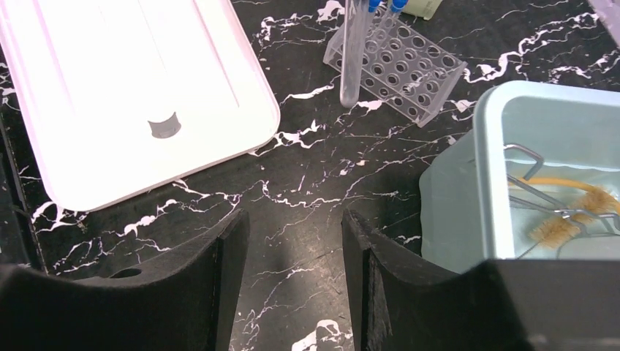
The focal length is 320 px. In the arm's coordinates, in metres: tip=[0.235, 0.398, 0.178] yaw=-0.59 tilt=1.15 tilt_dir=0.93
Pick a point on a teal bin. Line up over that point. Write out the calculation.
Teal bin: pixel (468, 197)
Spot straight below the gripper: (283, 243)
Error right in the picture ≈ 0.126 m
Error up in the picture ≈ 0.022 m
Picture right, in the arm's axes = (cos(yaw), sin(yaw)) = (cos(-0.59), sin(-0.59)) = (0.831, -0.556)
Picture up, in the arm's axes = (-sin(yaw), cos(yaw)) = (0.556, 0.831)
Move = error right × picture right + error up × picture up = 0.126 × (0.831, -0.556) + 0.022 × (0.556, 0.831) = (0.117, -0.052) m
Target = tip + move = (0.235, 0.398) + (0.117, -0.052) = (0.352, 0.346) m
Distance to move = √(0.117² + (-0.052)²) = 0.128 m
Lined up to begin with (within 0.02 m)? 0.128 ≥ 0.02, so no
